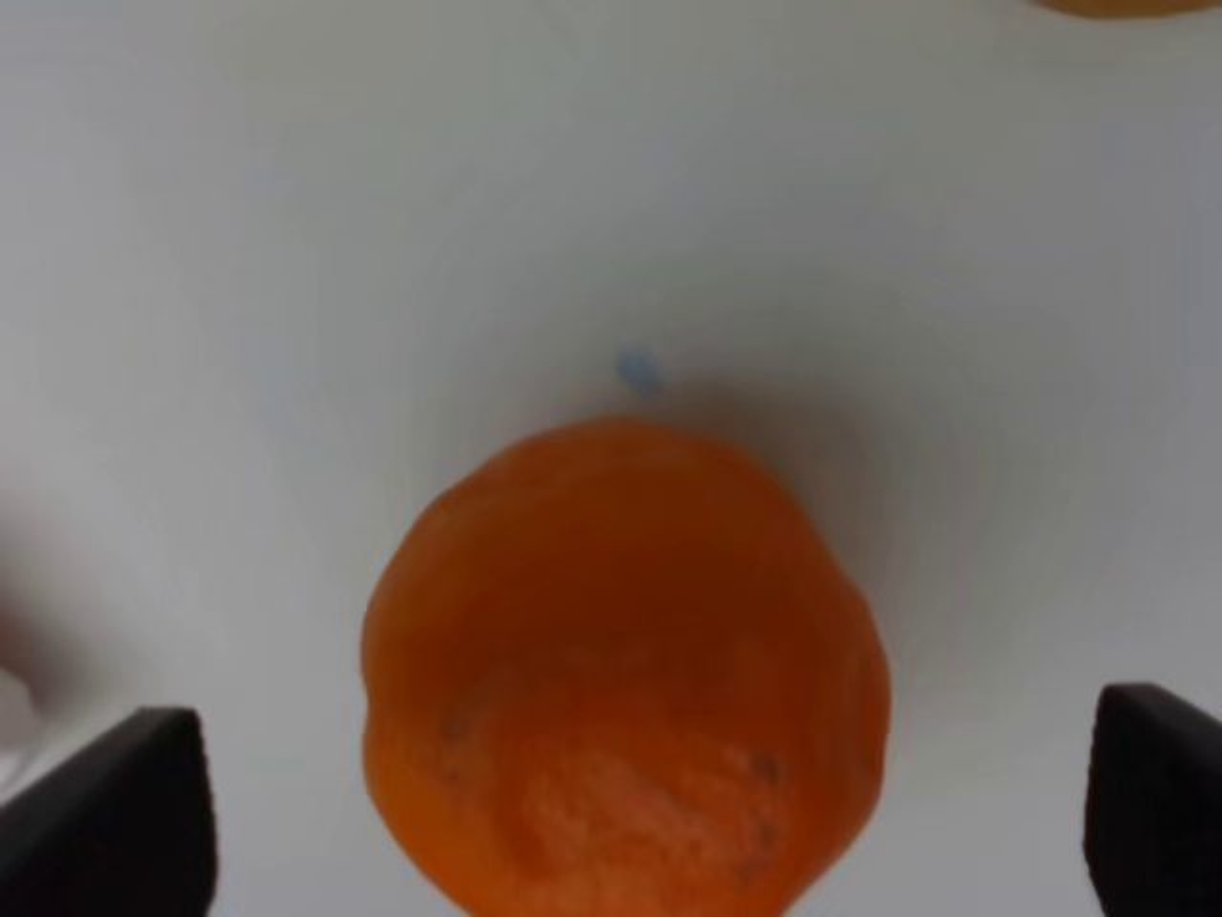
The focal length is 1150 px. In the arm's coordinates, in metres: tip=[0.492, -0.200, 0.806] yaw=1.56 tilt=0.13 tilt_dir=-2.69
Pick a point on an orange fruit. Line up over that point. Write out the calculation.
Orange fruit: at (621, 648)
Where the gripper would land: (659, 664)
Offset right in the image ≈ -0.005 m
Offset up in the image ≈ 0.001 m
Image right, in the arm's axes = (cos(yaw), sin(yaw)) = (cos(1.56), sin(1.56)) = (0.011, 1.000)
Image up, in the arm's axes = (-sin(yaw), cos(yaw)) = (-1.000, 0.011)
Move = offset right × image right + offset up × image up = -0.005 × (0.011, 1.000) + 0.001 × (-1.000, 0.011) = (-0.001, -0.005) m
Goal = tip + move = (0.492, -0.200) + (-0.001, -0.005) = (0.491, -0.205) m
Distance to move = √((-0.001)² + (-0.005)²) = 0.005 m
Lined up already (within 0.02 m)? 0.005 < 0.02, so yes
